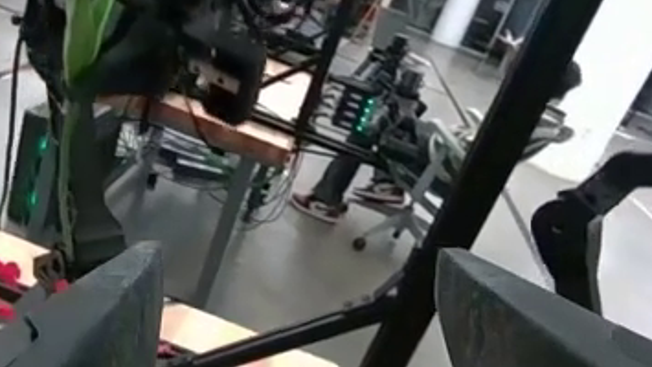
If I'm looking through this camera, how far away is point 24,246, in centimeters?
Point 24,246 sits about 82.5 cm away.
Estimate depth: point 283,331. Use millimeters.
658 mm from the camera.
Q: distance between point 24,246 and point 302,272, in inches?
It comes to 75.1 in.
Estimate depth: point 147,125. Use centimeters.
The camera is 163.4 cm from point 147,125.
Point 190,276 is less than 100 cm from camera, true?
No.
